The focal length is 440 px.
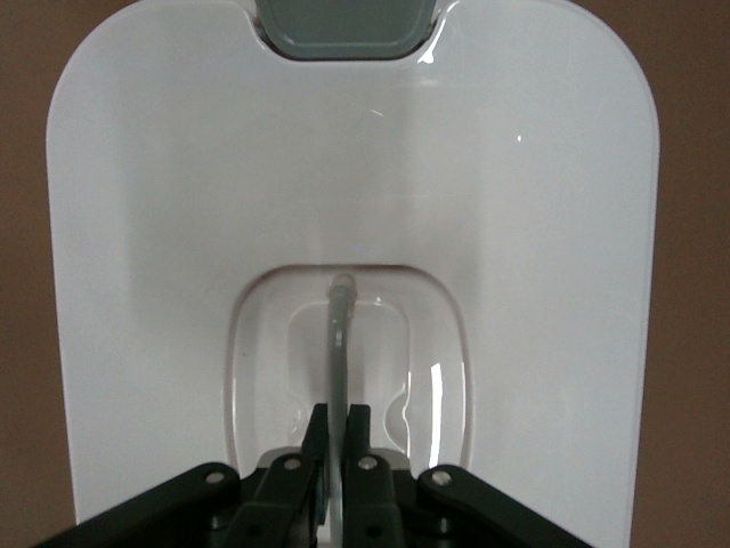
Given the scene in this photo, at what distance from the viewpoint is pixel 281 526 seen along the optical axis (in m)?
0.09

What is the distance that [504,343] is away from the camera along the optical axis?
6.55 inches

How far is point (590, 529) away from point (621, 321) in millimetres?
86

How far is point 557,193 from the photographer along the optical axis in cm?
15.7

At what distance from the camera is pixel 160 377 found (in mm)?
176

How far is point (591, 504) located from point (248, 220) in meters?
0.17

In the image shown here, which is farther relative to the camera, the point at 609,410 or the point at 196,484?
the point at 609,410

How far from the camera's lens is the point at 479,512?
0.10m

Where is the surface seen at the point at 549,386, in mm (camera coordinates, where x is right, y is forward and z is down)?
(68, 167, 41)

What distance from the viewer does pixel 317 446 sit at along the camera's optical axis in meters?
0.13

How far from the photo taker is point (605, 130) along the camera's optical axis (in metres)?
0.15

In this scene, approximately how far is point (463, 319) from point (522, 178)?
0.181ft

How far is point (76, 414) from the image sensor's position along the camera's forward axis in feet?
0.59

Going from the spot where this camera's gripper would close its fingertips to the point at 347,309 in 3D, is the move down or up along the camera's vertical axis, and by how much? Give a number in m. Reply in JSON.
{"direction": "up", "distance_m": 0.051}

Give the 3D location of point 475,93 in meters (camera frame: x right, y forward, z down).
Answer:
(0.037, 0.154, -0.065)

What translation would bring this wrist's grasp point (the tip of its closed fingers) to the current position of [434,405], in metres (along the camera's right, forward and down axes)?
(0.036, 0.008, -0.013)

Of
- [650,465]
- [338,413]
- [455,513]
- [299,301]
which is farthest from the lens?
[650,465]

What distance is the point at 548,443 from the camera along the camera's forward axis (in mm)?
170

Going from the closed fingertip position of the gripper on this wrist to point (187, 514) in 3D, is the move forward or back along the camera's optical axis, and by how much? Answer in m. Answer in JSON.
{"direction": "back", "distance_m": 0.064}

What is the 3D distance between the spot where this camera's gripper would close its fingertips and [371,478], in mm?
57

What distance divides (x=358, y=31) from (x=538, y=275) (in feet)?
0.35

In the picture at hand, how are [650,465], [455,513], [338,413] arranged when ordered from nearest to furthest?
1. [455,513]
2. [338,413]
3. [650,465]

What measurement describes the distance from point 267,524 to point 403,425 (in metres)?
0.09

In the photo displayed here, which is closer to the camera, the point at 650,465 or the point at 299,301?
the point at 299,301

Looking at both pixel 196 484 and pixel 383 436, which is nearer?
pixel 196 484

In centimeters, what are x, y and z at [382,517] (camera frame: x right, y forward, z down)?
(0.3, 8.9, 4.9)
